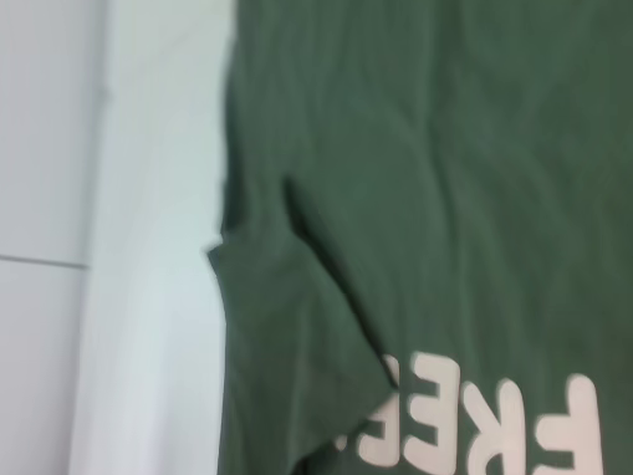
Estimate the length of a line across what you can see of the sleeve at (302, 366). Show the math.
True span ≈ 12.8 cm
Edge pixels: (298, 236), (305, 459)
Apparent span = sqrt((305 - 298)^2 + (459 - 236)^2) = 223 px
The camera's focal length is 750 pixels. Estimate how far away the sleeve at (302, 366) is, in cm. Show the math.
Distance = focal length * true span / apparent span = 750 * 12.8 / 223 = 43.0 cm
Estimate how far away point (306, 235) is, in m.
0.470
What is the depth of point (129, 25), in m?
0.858
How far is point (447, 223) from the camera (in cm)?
36.5
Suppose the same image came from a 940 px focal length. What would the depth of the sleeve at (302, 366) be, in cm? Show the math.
Distance = focal length * true span / apparent span = 940 * 12.8 / 223 = 54.0 cm
